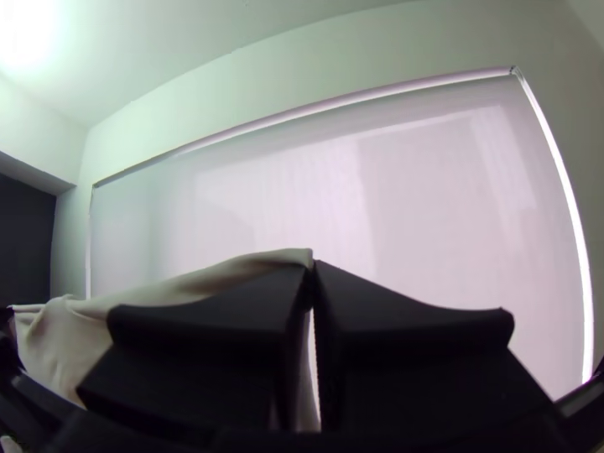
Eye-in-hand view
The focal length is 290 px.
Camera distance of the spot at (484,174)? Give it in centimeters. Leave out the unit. 65.1
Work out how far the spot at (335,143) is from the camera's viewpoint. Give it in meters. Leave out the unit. 0.783
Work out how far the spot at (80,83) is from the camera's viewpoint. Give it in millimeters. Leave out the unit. 909
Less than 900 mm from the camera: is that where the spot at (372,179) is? yes
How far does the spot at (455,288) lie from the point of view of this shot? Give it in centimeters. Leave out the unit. 64.2
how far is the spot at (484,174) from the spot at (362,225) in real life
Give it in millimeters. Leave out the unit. 363
